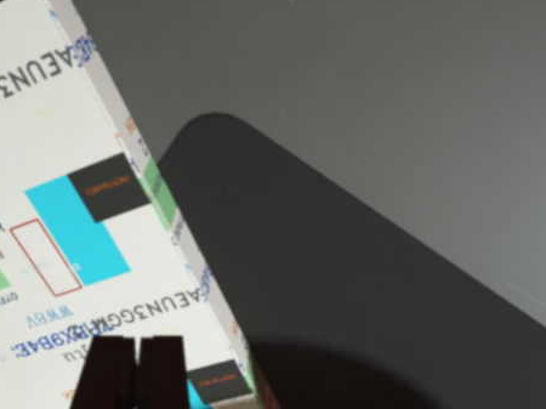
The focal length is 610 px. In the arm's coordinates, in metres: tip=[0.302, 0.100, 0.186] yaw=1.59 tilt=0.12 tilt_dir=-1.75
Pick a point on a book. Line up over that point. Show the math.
Book: pixel (18, 234)
Going straight down, the gripper lands at: (196, 152)
Gap right in the picture ≈ -0.059 m
Gap up in the picture ≈ -0.026 m
Picture right, in the arm's axes = (cos(yaw), sin(yaw)) = (cos(1.59), sin(1.59)) = (-0.019, 1.000)
Picture up, in the arm's axes = (-sin(yaw), cos(yaw)) = (-1.000, -0.019)
Move = gap right · picture right + gap up · picture up = -0.059 · (-0.019, 1.000) + (-0.026) · (-1.000, -0.019) = (0.027, -0.059) m
New position = tip + move = (0.302, 0.100) + (0.027, -0.059) = (0.329, 0.041) m
Distance to move = √(0.027² + (-0.059)²) = 0.065 m
Lined up to begin with (within 0.02 m)? 0.065 ≥ 0.02, so no
